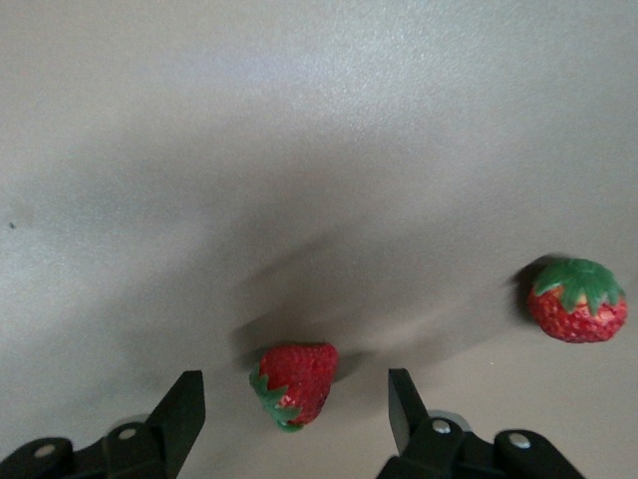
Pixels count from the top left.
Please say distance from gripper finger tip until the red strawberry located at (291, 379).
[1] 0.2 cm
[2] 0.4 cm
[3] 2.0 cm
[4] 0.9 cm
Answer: 3
